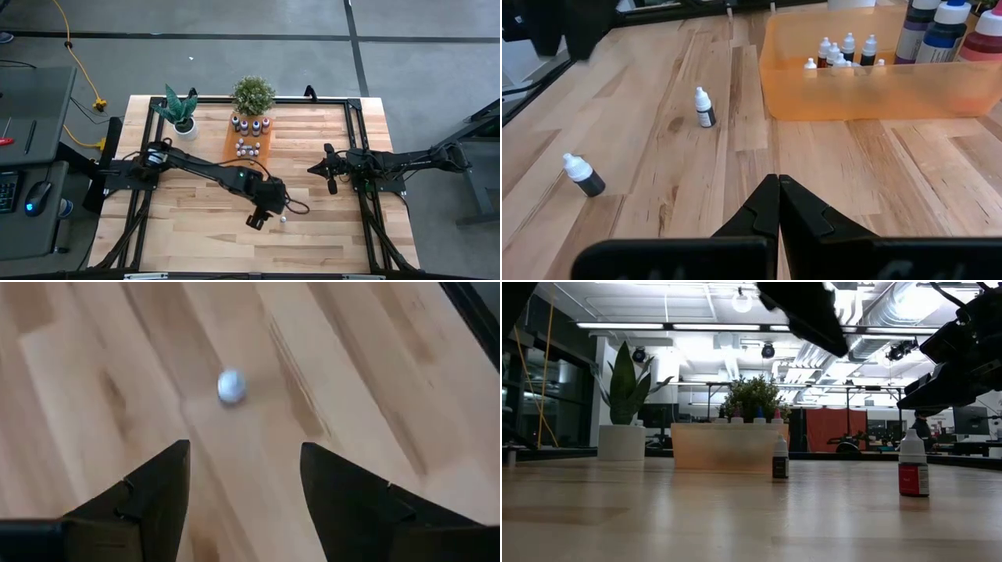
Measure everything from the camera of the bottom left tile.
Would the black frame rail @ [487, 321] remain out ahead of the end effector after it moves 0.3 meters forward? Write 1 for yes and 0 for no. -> 0
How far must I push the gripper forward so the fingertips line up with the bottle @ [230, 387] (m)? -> 0.092 meters
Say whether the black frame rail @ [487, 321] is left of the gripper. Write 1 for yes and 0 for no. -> 0
